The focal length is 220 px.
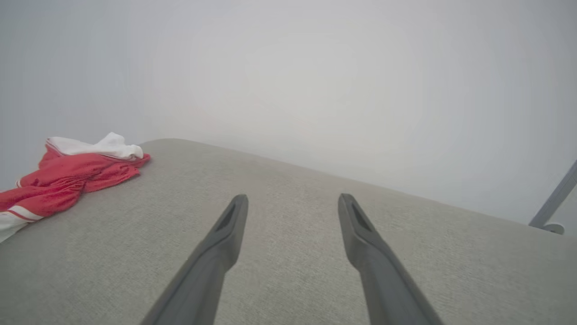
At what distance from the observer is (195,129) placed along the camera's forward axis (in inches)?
30.52

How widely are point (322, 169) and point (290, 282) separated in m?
0.418

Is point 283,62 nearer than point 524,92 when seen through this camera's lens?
No

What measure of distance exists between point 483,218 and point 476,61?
285 millimetres

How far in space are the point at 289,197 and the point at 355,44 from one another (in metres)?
0.356

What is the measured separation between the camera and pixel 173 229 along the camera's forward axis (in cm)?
30.3

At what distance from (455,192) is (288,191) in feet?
1.364

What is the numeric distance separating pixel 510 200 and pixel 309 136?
478 millimetres

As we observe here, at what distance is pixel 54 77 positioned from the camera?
74.0 centimetres

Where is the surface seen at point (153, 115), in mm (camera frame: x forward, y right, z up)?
(838, -506, 175)

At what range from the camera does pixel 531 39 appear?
0.355 meters

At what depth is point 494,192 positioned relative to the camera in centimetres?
48.0

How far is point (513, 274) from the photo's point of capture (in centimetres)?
25.0

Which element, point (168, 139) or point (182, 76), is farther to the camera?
point (182, 76)

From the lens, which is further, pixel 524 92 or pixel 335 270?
pixel 524 92

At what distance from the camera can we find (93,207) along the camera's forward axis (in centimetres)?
35.1

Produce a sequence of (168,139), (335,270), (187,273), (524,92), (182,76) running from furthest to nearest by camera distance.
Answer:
(182,76)
(168,139)
(524,92)
(335,270)
(187,273)

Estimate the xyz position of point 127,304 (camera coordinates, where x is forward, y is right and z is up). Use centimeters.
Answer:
(22.5, -16.6, -14.8)

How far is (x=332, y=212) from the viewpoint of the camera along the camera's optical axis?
0.332 metres

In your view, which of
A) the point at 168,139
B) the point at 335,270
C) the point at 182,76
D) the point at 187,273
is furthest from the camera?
the point at 182,76

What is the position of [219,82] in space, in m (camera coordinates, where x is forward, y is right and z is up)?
(0.650, -0.198, 0.232)

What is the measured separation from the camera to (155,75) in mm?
744

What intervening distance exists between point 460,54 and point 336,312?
48.5cm
